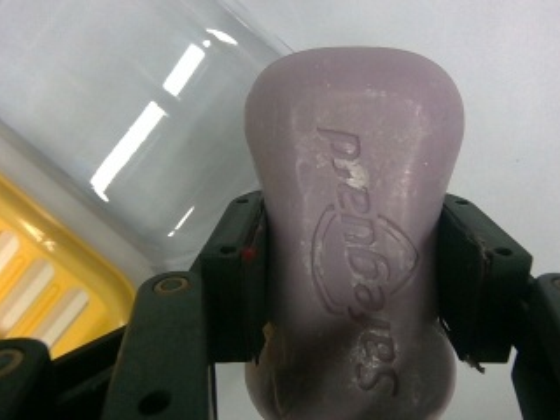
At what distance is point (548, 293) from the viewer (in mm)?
62

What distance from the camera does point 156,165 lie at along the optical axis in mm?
162

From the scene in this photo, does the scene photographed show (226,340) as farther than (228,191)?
No

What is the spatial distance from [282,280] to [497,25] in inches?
5.45

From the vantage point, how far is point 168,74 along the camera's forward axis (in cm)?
15.7

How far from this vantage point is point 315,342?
0.248 feet

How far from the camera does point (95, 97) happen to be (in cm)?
16.1

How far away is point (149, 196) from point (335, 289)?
113 millimetres

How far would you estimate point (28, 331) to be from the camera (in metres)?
0.166

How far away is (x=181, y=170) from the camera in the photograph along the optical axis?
16.2 centimetres

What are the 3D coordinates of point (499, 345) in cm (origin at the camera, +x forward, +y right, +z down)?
(7.1, 4.4, 2.7)

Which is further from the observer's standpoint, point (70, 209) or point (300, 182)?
point (70, 209)

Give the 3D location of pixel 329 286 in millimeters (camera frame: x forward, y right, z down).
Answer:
(74, 10, 15)

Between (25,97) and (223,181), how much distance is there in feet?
0.284

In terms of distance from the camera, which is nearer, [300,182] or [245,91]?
[300,182]

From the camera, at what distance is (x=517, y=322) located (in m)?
0.069

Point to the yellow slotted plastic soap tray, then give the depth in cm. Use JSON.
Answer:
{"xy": [4, 270], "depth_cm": 16.3}

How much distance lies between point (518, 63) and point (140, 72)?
152 mm
